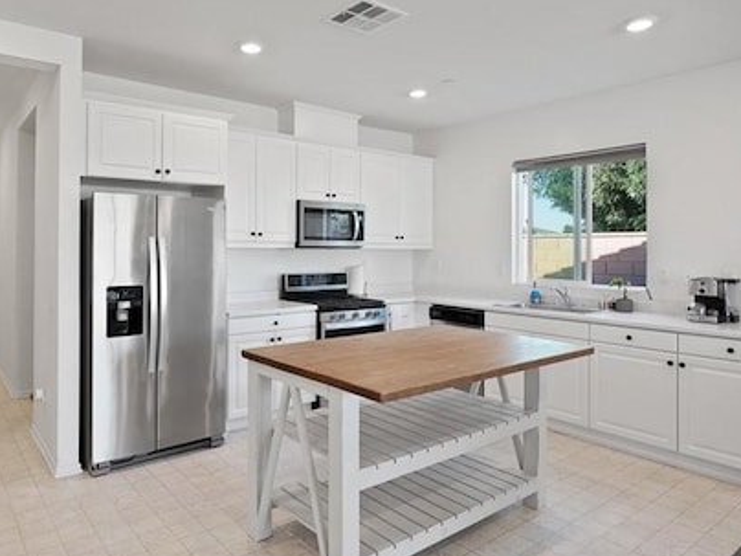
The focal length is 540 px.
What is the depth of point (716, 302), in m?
3.50
